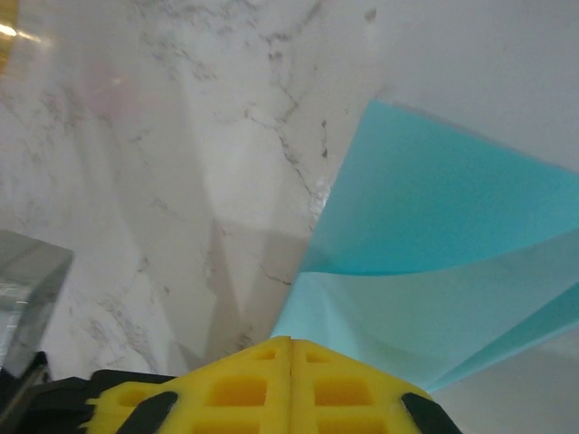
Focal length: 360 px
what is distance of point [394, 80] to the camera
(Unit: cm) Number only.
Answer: 10.6
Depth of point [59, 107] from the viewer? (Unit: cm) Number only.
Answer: 27.2
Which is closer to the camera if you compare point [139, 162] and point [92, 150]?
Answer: point [139, 162]
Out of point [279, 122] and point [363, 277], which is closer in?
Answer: point [363, 277]
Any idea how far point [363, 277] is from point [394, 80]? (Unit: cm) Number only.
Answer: 6.0
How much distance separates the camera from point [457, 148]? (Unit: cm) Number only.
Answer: 9.5
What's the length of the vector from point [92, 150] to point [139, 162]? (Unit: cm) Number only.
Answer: 6.2
